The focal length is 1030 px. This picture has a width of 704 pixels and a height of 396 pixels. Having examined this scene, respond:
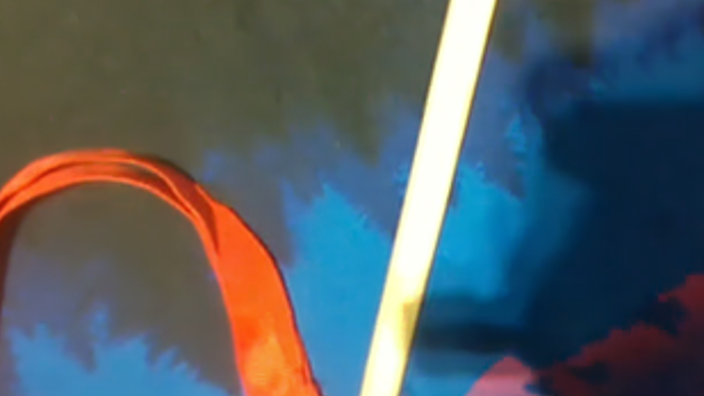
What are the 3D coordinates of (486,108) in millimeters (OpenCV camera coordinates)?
(48, -32, 367)

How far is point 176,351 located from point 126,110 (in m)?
0.09

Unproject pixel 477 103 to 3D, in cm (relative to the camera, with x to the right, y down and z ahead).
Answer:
(4.4, -3.3, 36.6)

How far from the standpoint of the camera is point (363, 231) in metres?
0.38

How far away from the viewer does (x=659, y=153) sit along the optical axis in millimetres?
366

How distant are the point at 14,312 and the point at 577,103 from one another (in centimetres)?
22.6

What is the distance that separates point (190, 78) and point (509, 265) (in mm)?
134

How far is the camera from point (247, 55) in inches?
14.55

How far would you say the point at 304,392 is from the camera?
38.9 centimetres

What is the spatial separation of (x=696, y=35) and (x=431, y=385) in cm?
15.9

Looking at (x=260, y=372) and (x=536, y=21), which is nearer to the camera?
(x=536, y=21)

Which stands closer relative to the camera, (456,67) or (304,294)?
(456,67)

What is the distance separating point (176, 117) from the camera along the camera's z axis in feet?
1.23

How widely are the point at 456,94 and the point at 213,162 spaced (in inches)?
3.62

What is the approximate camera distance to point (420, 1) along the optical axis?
0.36m

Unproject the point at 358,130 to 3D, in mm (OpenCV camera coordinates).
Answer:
(3, -24, 372)

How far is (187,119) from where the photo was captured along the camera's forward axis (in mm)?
376

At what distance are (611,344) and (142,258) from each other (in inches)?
7.07

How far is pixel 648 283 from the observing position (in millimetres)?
376

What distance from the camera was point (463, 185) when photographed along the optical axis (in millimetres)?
373
